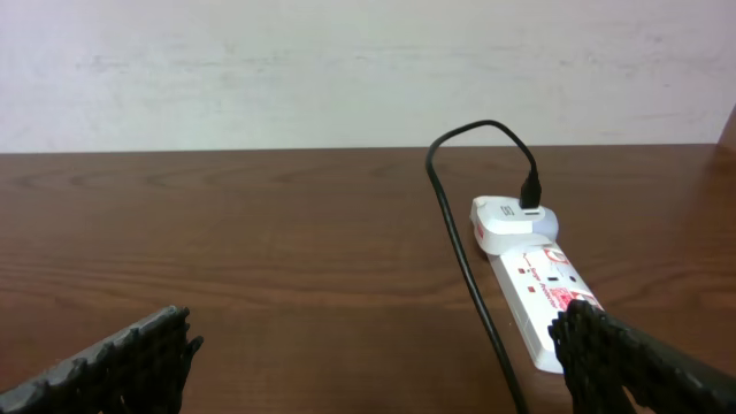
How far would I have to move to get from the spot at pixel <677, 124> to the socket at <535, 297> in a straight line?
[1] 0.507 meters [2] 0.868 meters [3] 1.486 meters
1
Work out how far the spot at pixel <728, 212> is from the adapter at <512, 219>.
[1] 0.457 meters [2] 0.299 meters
2
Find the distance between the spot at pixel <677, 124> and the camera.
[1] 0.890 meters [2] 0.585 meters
2
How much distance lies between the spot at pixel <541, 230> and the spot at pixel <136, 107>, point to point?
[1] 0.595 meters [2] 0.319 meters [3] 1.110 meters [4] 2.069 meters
1
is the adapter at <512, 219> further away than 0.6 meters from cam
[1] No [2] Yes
1
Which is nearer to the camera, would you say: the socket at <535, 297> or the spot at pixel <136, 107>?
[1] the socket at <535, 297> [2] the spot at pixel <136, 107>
1
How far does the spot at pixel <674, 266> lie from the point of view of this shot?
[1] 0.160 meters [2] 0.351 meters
2
